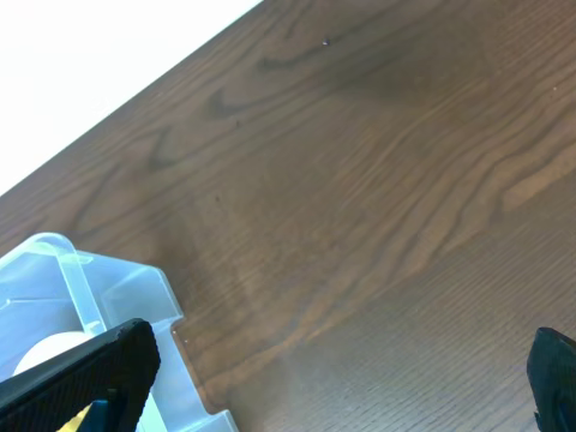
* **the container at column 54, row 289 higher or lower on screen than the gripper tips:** higher
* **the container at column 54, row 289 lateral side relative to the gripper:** left
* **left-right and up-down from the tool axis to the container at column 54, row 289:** 10.6 inches to the left, 5.7 inches down
